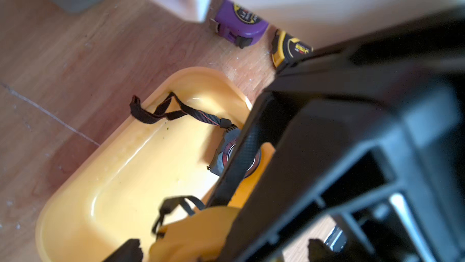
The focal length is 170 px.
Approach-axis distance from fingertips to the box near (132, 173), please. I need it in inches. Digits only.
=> 5.1
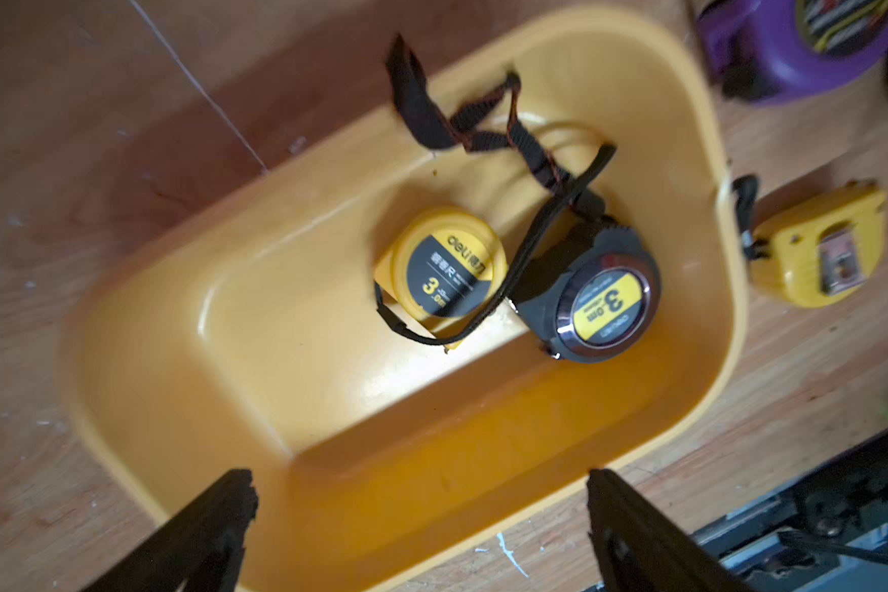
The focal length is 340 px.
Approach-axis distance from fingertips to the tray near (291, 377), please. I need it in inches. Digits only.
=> 3.6
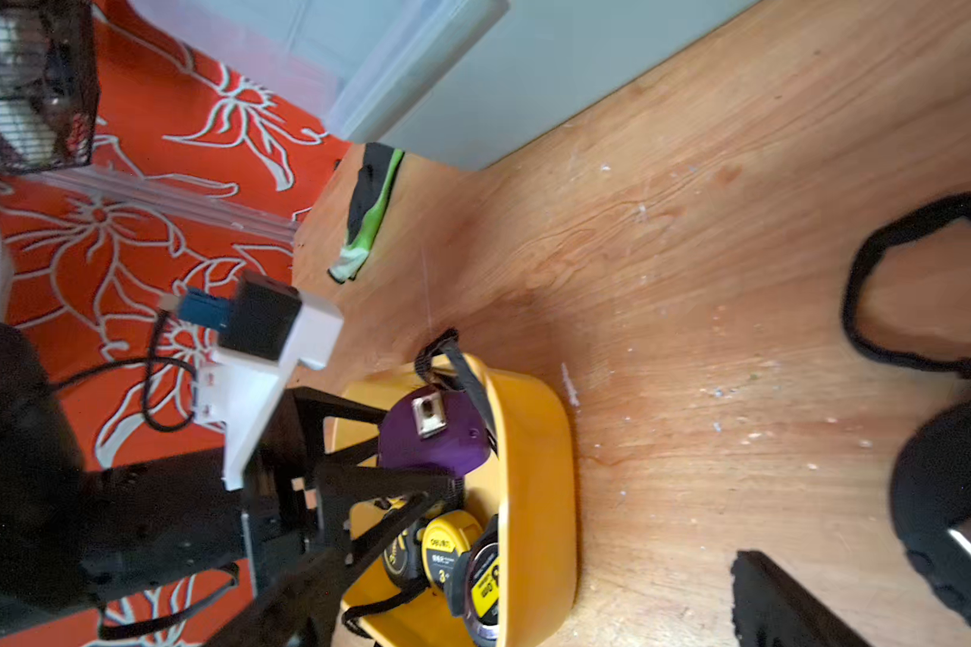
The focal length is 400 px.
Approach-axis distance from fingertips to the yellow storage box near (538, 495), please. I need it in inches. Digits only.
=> 3.4
